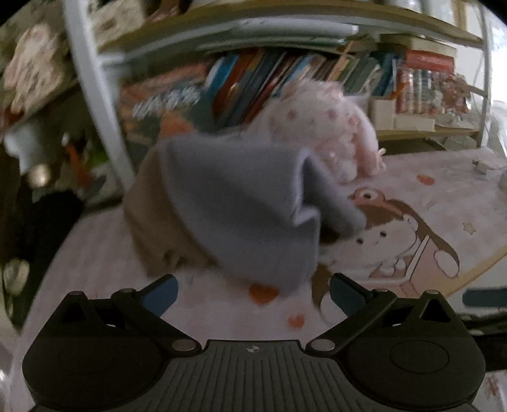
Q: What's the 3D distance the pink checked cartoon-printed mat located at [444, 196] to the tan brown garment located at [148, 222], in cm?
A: 47 cm
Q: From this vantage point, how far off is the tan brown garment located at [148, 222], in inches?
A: 11 in
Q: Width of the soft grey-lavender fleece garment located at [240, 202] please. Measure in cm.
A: 18 cm
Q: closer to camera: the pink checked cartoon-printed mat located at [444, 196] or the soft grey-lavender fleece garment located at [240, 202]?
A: the soft grey-lavender fleece garment
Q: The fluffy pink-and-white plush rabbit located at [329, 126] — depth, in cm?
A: 33 cm
